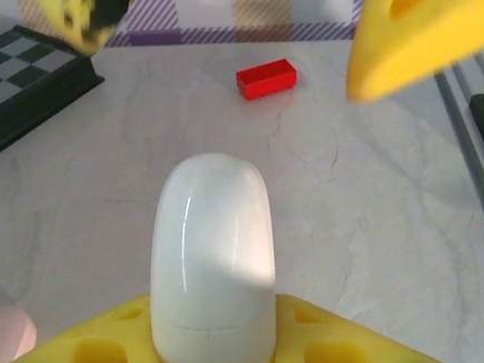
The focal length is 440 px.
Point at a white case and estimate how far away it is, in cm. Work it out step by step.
Location: (209, 248)
Endpoints: (150, 288), (274, 288)
Size in pixels = 274 - 150 = 124 px
Physical size ≈ 1.9 cm
Distance from the camera = focal length * physical size / size in pixels = 440 * 1.9 / 124 = 6.7 cm
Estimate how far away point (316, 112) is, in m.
0.473
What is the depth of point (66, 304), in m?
0.335
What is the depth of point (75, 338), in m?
0.069
